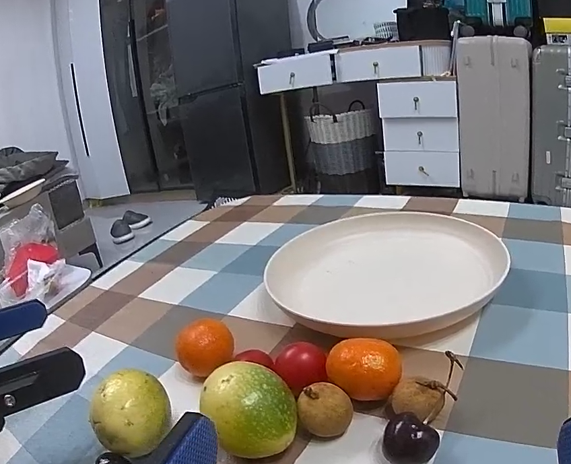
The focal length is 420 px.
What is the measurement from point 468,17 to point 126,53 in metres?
2.270

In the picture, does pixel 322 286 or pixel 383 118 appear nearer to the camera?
pixel 322 286

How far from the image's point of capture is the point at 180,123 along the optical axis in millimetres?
2643

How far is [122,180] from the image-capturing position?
10.508 ft

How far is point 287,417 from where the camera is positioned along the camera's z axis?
0.183 m

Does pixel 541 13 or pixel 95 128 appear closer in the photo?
pixel 541 13

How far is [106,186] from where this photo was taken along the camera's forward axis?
3.364 meters

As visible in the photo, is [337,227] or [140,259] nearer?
[337,227]

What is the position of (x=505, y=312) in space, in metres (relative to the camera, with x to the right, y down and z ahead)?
(0.158, 0.056, 0.264)

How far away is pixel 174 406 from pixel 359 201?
1.266ft

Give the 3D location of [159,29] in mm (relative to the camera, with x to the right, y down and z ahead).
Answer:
(-905, -1353, 2453)

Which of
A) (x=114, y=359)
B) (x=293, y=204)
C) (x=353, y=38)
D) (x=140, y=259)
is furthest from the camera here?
(x=353, y=38)

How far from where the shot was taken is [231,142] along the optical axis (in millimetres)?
2312

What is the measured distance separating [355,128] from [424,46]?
51.4 centimetres

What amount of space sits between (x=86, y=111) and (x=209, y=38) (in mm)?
1612

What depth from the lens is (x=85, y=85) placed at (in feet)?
9.923

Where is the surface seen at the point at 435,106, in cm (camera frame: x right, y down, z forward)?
(60.1, -55.4, 162.1)

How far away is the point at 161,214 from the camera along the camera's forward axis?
2.612 metres

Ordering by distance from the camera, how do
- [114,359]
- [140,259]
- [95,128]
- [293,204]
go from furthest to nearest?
[95,128] → [293,204] → [140,259] → [114,359]

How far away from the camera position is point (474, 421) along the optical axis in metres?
0.182

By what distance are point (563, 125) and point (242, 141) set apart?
160.4 centimetres

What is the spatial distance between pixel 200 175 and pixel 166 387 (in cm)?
239.1

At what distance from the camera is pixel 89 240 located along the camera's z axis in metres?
1.889
